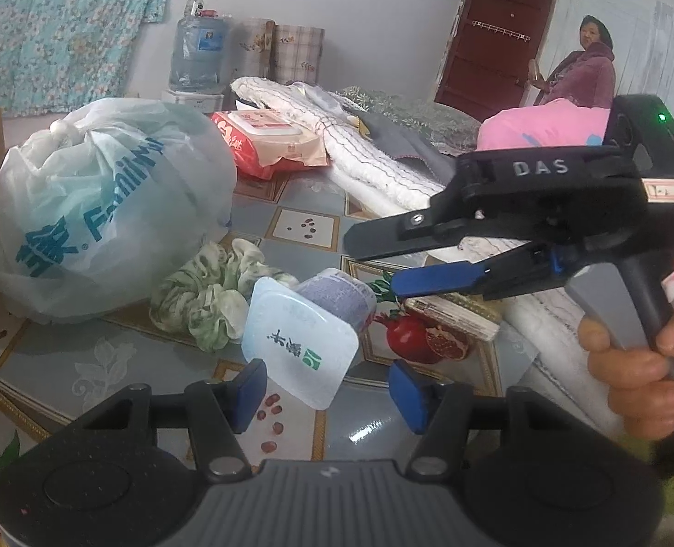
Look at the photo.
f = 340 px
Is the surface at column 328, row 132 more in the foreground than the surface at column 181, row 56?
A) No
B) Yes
B
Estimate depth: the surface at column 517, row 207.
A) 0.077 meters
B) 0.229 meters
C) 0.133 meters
C
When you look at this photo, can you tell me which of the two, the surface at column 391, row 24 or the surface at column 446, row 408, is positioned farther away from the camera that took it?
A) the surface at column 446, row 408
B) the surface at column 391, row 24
B
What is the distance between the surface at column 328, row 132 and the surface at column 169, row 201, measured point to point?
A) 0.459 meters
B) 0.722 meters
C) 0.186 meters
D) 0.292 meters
D
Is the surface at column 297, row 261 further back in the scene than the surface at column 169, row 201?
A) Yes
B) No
A
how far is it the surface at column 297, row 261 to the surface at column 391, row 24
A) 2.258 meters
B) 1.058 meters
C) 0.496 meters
A
